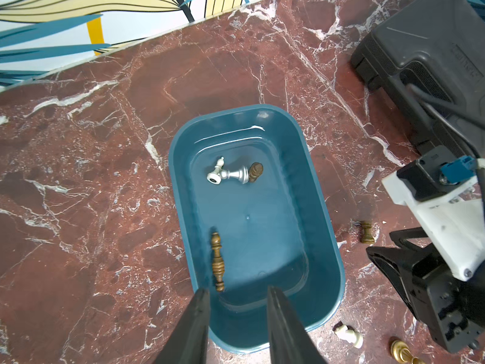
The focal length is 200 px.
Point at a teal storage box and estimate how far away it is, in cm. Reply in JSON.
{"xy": [262, 239], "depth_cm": 28.7}
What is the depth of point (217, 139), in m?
0.296
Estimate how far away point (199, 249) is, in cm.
26.2
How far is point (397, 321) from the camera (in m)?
0.294
